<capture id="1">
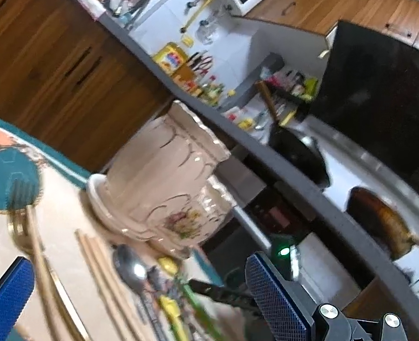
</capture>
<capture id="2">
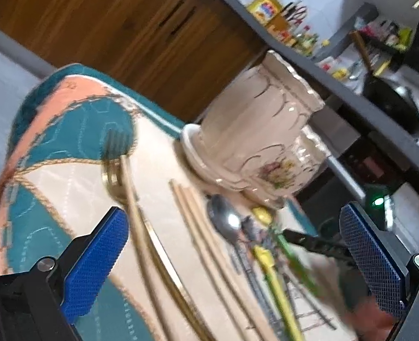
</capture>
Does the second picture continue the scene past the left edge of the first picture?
yes

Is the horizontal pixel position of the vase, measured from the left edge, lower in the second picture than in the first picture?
no

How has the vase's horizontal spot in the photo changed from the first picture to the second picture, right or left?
right

